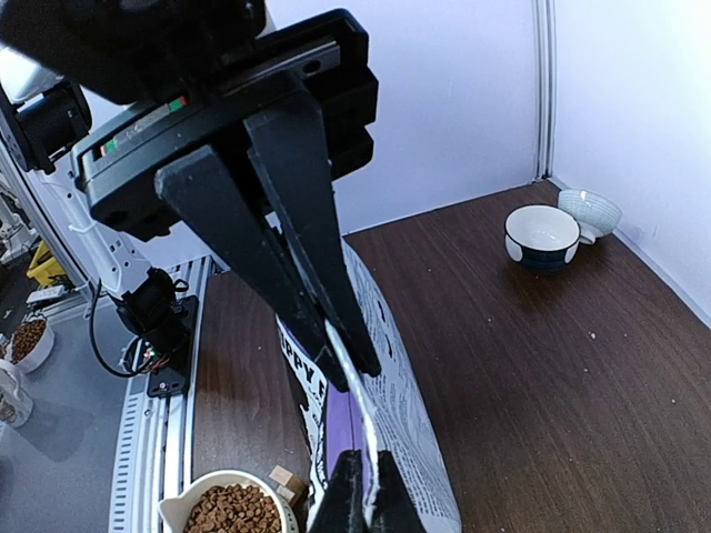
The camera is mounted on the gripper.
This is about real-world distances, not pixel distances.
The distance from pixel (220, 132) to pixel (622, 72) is 0.62 m.
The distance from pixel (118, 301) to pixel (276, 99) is 0.46 m.
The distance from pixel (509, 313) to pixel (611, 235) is 0.26 m.
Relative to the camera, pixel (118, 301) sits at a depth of 0.43 m.
